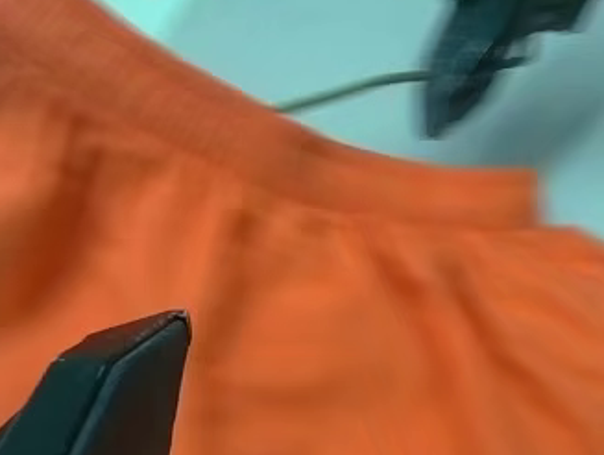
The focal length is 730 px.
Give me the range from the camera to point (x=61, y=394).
2.9 inches
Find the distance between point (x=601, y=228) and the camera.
13.6 inches
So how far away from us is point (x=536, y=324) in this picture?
11.0 inches
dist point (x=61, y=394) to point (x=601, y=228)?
12.6 inches
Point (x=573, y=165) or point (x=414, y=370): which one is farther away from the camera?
point (x=573, y=165)
